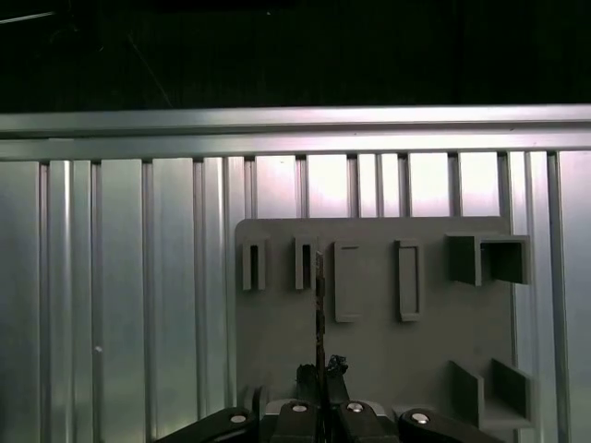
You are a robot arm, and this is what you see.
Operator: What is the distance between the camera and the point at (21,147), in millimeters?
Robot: 278 mm
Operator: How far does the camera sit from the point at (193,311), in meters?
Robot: 0.277 m
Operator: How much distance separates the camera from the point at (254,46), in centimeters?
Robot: 109.8 cm
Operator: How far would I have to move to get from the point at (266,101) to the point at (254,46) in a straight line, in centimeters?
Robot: 17.0 cm
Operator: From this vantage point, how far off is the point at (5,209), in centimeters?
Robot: 27.6 cm
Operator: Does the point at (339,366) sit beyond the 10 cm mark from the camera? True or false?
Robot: true
